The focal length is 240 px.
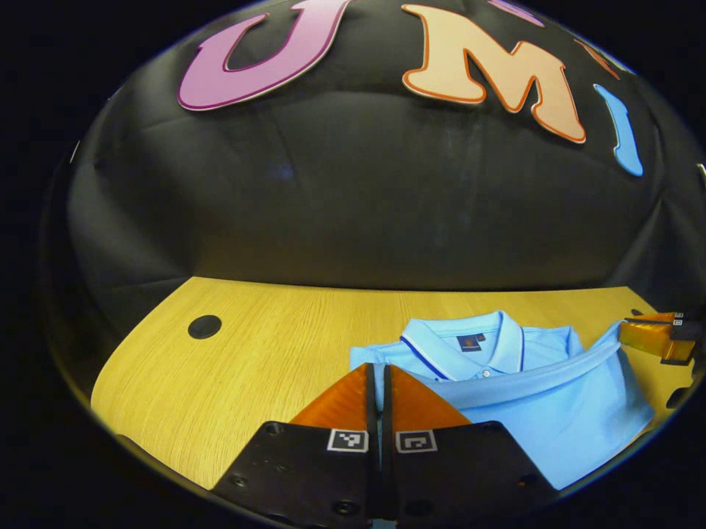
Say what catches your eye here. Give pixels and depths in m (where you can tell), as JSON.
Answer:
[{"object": "wooden table", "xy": [265, 345], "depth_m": 0.246}, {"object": "light blue polo shirt", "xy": [559, 412]}]

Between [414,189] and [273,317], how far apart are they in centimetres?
26.4

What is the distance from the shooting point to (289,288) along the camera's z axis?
0.363 metres

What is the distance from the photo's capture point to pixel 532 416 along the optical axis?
4.75 inches

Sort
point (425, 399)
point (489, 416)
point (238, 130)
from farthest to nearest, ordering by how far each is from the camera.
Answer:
point (238, 130)
point (489, 416)
point (425, 399)

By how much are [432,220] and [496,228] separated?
0.101 meters

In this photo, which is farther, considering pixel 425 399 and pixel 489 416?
pixel 489 416

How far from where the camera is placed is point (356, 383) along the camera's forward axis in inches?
4.45

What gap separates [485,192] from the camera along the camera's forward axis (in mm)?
269

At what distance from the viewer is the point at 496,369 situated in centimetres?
19.3

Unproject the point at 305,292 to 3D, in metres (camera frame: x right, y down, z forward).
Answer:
(-0.073, 0.047, 0.354)

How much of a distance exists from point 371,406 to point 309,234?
0.270 meters

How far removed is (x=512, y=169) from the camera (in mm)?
246

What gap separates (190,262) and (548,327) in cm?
60.9

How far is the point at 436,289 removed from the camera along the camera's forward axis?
35.1 centimetres

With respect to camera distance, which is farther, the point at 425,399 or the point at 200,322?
the point at 200,322

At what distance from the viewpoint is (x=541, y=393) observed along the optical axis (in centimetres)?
13.7

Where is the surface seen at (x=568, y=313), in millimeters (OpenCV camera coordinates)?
(352, 92, 259)
